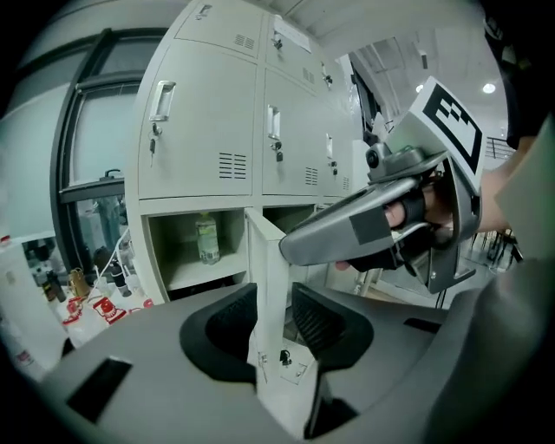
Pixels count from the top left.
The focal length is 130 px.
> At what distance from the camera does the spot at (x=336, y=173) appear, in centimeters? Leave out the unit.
51.3
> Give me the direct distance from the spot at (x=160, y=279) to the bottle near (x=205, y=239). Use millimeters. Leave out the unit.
188
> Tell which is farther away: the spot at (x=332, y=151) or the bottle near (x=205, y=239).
spot at (x=332, y=151)
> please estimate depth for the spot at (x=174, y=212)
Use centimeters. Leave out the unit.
24.8
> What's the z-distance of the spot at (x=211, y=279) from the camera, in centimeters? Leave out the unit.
37.3
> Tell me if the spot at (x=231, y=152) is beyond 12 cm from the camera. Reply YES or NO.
YES
